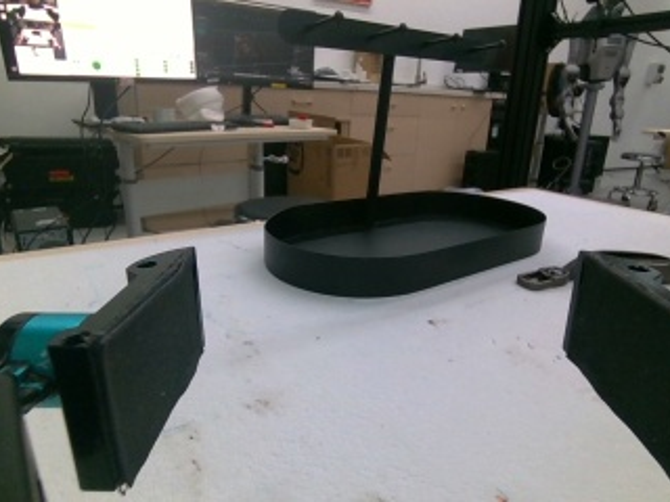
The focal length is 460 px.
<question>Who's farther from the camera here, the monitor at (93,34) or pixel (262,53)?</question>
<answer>pixel (262,53)</answer>
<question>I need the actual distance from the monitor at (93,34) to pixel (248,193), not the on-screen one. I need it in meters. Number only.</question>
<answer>0.911</answer>
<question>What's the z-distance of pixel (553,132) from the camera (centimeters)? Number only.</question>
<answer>306.8</answer>
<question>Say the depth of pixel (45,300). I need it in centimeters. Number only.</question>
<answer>30.9</answer>
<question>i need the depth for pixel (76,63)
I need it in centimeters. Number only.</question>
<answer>150.3</answer>
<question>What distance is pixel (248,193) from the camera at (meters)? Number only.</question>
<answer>2.202</answer>
